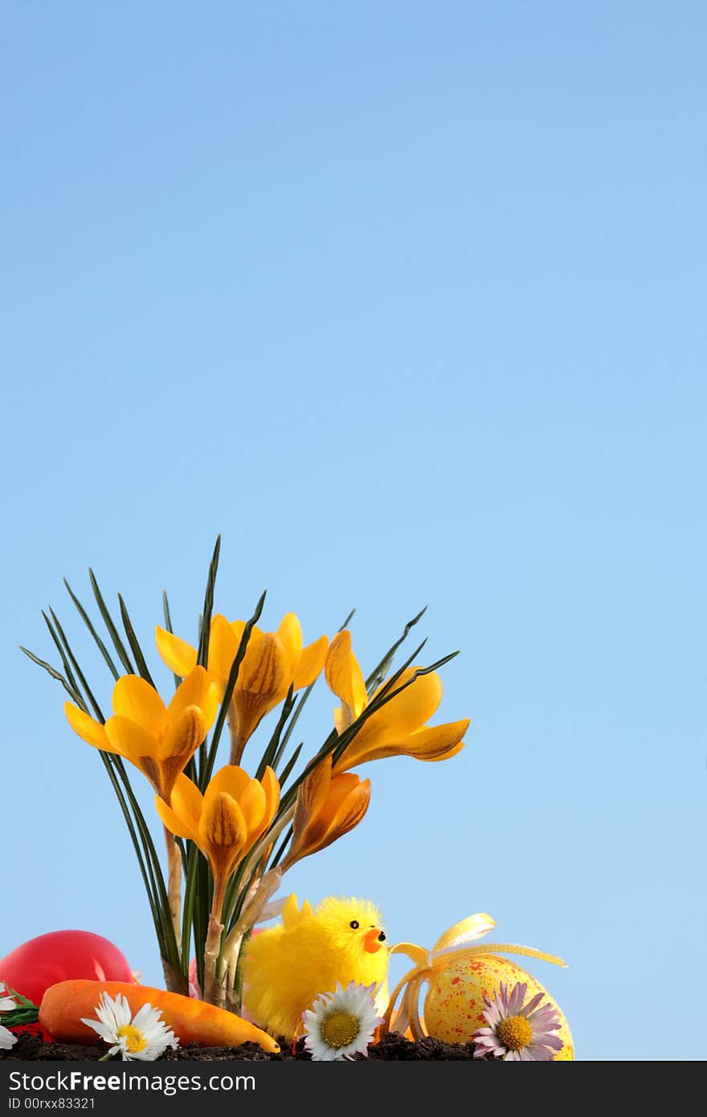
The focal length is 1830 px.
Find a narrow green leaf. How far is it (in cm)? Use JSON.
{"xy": [230, 689], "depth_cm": 59.4}
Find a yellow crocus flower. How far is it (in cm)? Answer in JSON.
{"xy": [220, 838], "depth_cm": 56.7}
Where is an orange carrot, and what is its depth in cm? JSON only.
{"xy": [169, 1004], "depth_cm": 56.3}
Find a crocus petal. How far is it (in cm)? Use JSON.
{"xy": [406, 746], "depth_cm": 61.1}
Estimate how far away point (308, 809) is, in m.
0.601
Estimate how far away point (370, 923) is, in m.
0.603
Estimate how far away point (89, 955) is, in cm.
64.3
